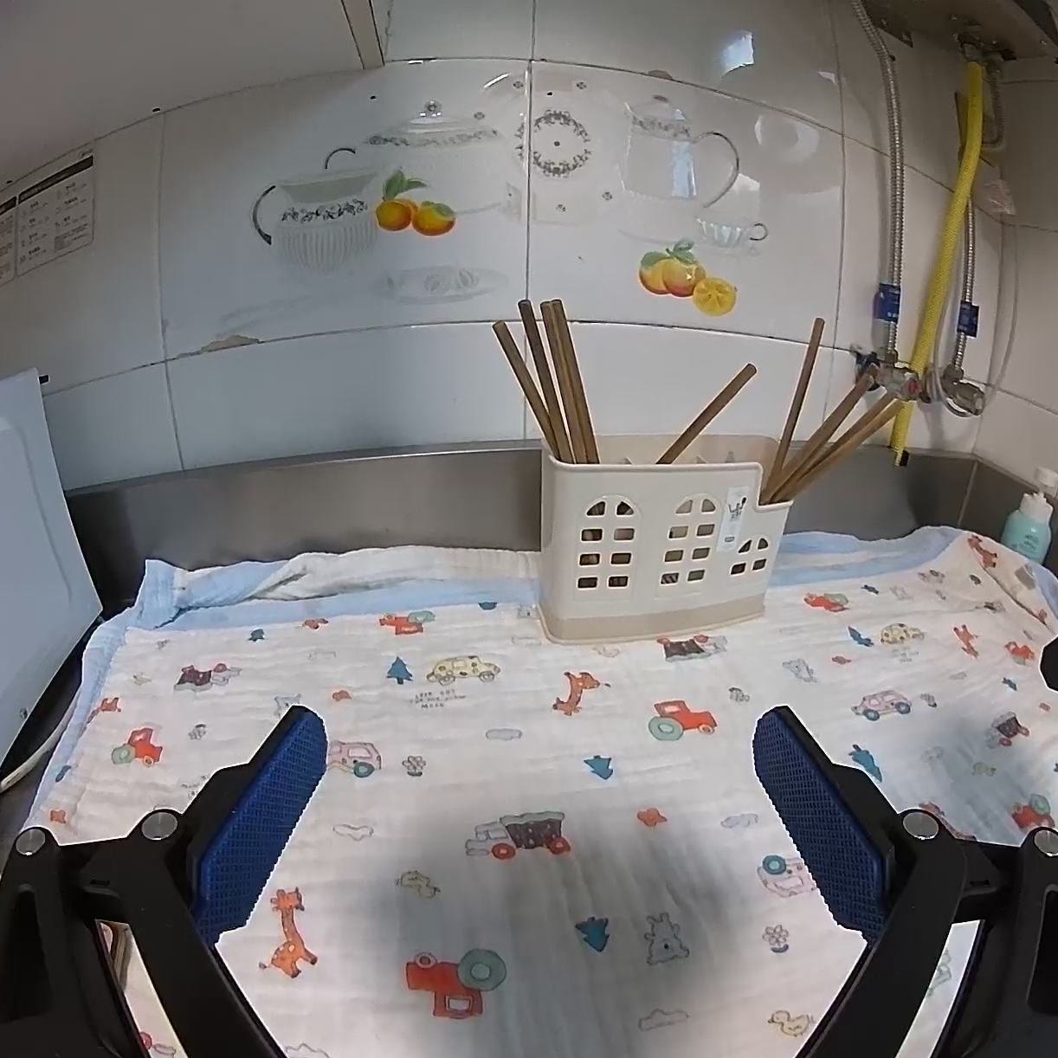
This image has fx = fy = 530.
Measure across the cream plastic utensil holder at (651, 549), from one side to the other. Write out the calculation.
Real span ~ 15.7 cm
Opposite edges: (665, 435), (665, 635)
Span in pixels = 635 - 435 = 200 px
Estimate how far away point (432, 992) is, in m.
0.174
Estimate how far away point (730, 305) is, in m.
0.444
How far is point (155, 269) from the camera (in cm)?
32.7
